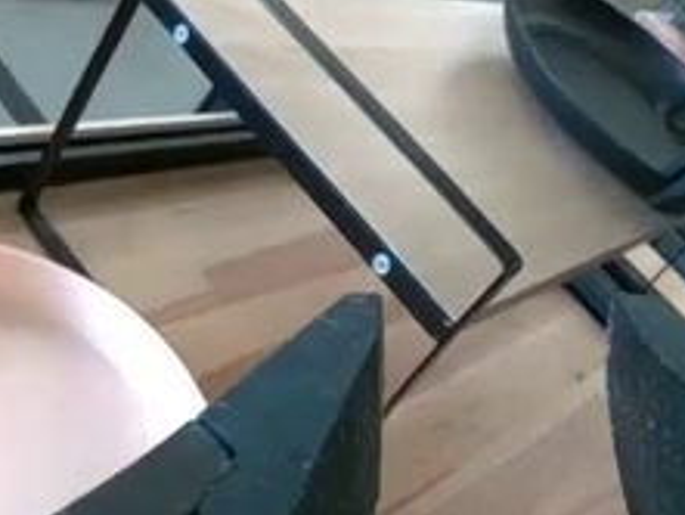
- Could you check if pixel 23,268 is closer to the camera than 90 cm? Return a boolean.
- True
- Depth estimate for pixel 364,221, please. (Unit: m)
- Somewhere near 0.373 m.
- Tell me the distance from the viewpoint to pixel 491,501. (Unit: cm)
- Close to 54.3 cm.
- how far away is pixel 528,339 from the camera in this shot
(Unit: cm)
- Maybe 68.6 cm.
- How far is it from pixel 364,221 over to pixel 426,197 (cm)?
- I'd say 4.2 cm.
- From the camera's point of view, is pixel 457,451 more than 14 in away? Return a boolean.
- True
